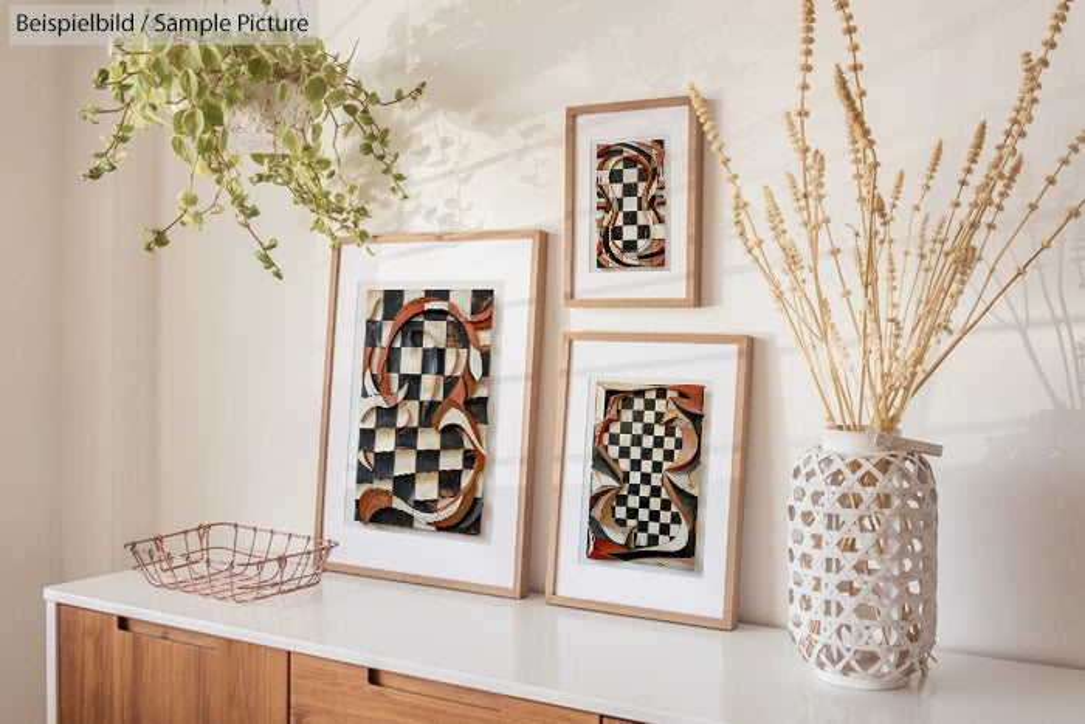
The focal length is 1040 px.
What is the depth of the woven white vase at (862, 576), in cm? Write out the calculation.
Edge pixels: (864, 432), (861, 689)
True span ≈ 35.9 cm
Apparent span = √((864 - 861)² + (689 - 432)²) = 257 px
Depth = focal length · true span / apparent span = 1040 · 35.9 / 257 = 145.3 cm
